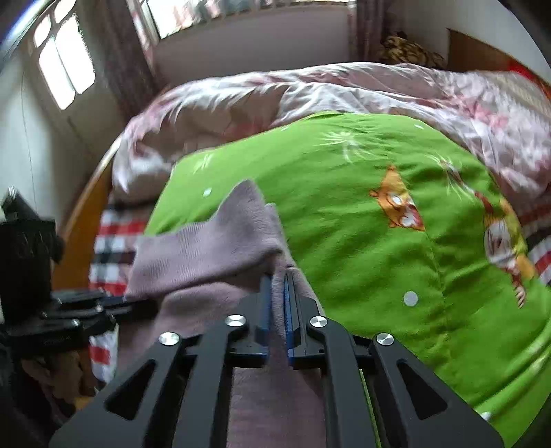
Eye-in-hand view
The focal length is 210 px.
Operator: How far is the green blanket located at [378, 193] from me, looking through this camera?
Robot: 15.5 cm
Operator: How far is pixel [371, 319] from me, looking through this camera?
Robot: 11.3 cm
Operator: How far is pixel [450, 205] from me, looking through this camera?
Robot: 13.7 cm
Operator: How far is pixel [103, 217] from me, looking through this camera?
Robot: 47.0 cm
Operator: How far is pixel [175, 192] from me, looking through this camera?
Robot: 26.0 cm
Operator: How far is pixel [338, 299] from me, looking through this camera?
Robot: 12.5 cm
